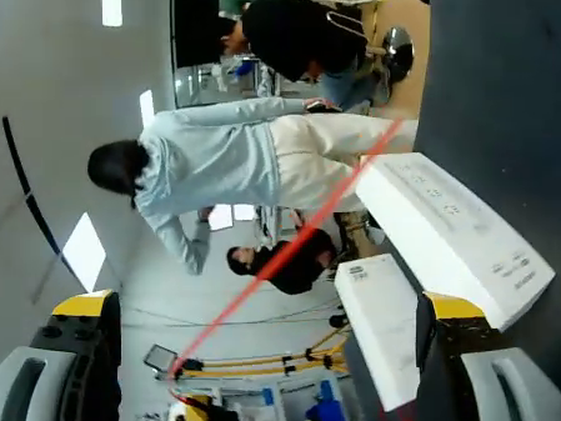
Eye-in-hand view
Question: Report the depth value at the spot at pixel (141, 370).
a) 6.2 metres
b) 11.0 metres
c) 2.0 metres
d) 3.5 metres
Answer: c) 2.0 metres

Question: For the spot at pixel (161, 19) and the spot at pixel (411, 259), whose distance to the camera is larger?
a) the spot at pixel (411, 259)
b) the spot at pixel (161, 19)
Answer: b) the spot at pixel (161, 19)

Question: What's the camera-distance offset of the spot at pixel (179, 94) beyond the spot at pixel (175, 149)?
a) 2.1 metres
b) 4.4 metres
c) 1.0 metres
Answer: b) 4.4 metres

